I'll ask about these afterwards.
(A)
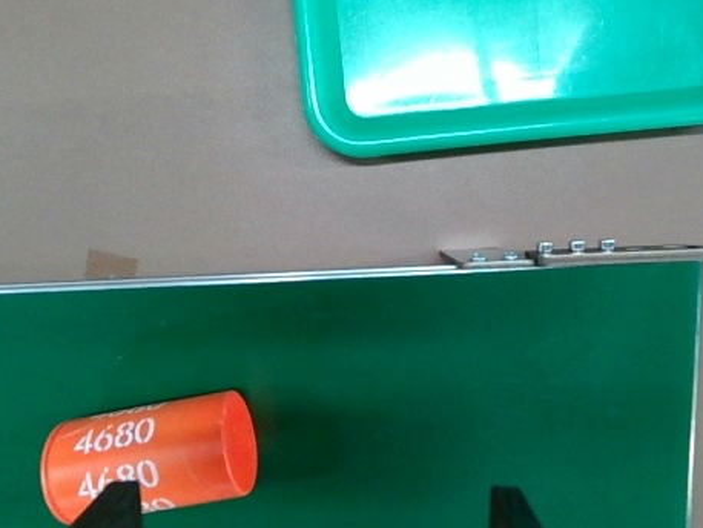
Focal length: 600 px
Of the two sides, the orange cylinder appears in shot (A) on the left.
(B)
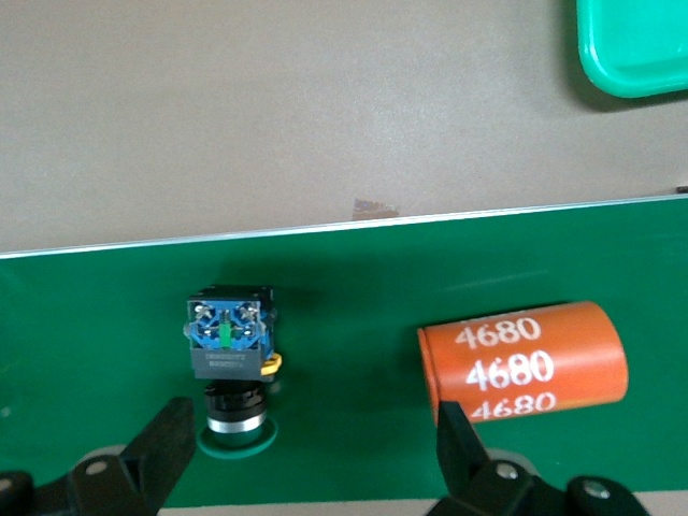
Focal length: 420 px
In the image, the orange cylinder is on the right.
